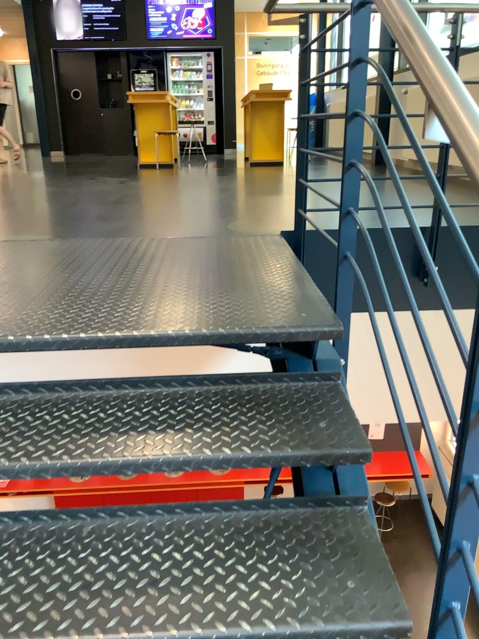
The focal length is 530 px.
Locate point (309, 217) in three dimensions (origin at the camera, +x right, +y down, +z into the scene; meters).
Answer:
(0.41, -0.55, 3.05)

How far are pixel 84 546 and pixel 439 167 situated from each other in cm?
181

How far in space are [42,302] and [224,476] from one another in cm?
83

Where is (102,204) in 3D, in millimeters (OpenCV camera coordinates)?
(-922, -729, 3604)

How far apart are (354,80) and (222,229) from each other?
4.66ft

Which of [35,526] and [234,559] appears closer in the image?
[234,559]

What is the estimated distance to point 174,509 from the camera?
1215mm

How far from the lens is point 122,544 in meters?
1.14

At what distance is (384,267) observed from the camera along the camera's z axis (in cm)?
213

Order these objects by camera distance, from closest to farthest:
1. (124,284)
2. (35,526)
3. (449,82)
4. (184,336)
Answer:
(449,82), (35,526), (184,336), (124,284)

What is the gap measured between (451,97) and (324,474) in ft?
3.01

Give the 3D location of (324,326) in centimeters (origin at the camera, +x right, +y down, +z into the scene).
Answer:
(23, 4, 145)

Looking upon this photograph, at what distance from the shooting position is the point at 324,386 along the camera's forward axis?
1433 mm

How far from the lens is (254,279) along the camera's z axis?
6.16ft

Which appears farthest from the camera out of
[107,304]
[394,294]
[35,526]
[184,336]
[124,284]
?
[394,294]

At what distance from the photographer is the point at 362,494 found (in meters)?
1.27

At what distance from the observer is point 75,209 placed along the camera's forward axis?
343 cm

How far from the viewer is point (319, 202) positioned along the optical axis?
3.18m

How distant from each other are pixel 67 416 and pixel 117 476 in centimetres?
24

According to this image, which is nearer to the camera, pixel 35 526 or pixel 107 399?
pixel 35 526

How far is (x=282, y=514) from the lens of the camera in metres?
1.22

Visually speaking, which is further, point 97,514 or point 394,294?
point 394,294

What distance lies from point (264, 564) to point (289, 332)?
573mm
